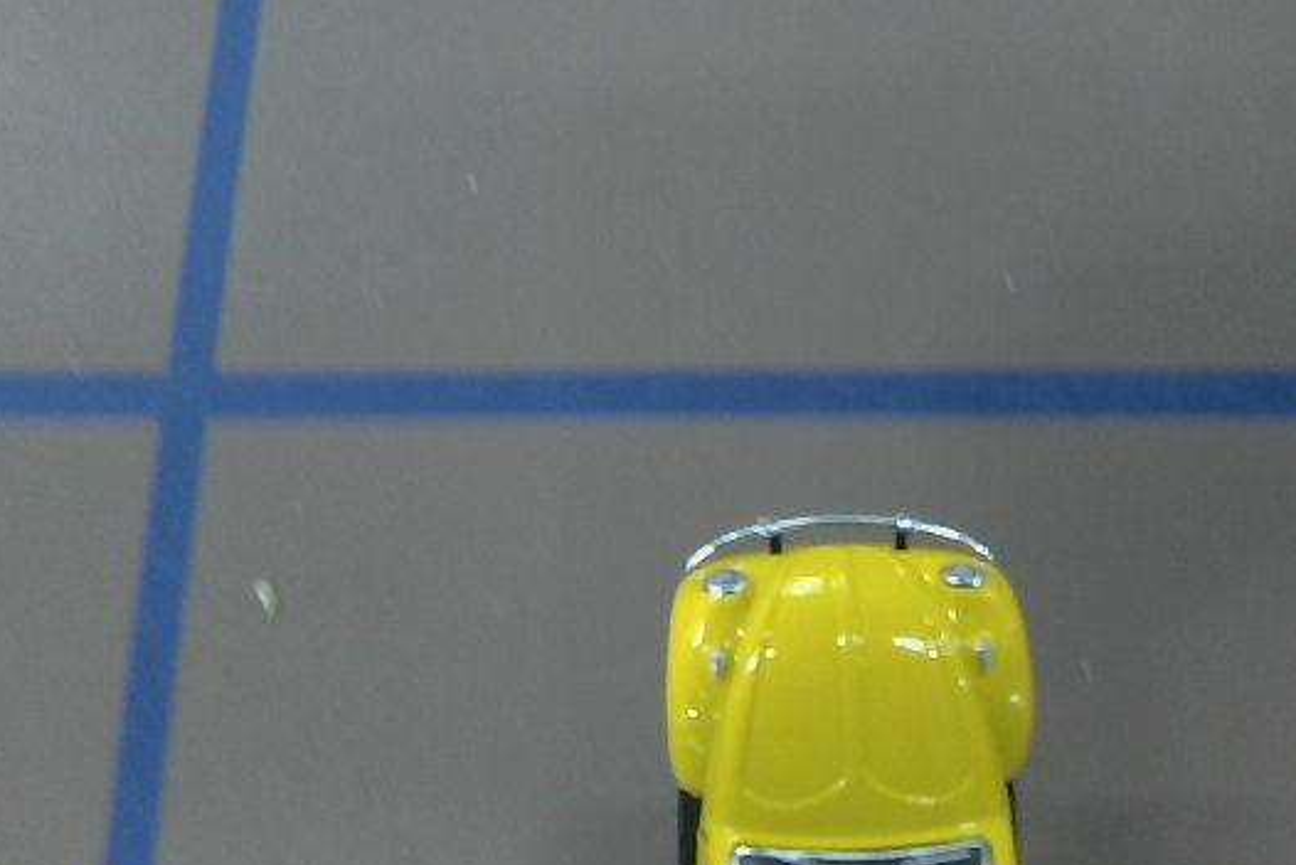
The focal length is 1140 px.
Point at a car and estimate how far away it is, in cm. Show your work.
Position in the image: (848, 674)
Opposite edges: (668, 726), (1031, 726)
Size in the image = 1031 − 668 = 363 px
Actual size ≈ 4.5 cm
Distance = focal length × actual size / size in the image = 1140 × 4.5 / 363 = 14.1 cm
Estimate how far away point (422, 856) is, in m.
0.215
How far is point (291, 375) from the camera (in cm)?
24.0
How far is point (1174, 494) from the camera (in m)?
0.229
